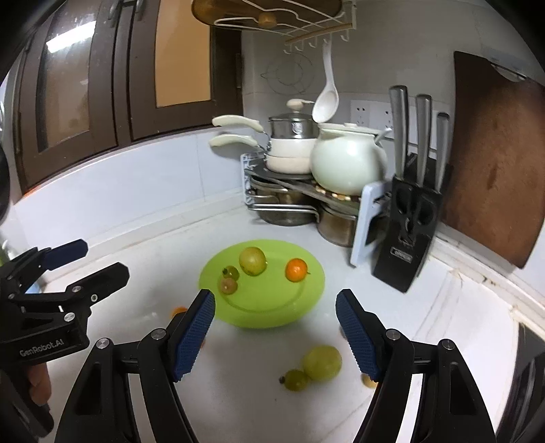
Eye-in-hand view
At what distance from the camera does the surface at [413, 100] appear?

I'd estimate 32.0 cm.

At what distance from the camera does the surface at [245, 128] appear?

I'd estimate 55.5 cm.

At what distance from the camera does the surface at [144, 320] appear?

I'd estimate 28.2 cm.

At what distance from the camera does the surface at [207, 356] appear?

I'd estimate 24.2 cm.

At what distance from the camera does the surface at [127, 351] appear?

I'd estimate 6.1 cm.

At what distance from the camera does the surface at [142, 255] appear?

I'd estimate 43.7 cm.

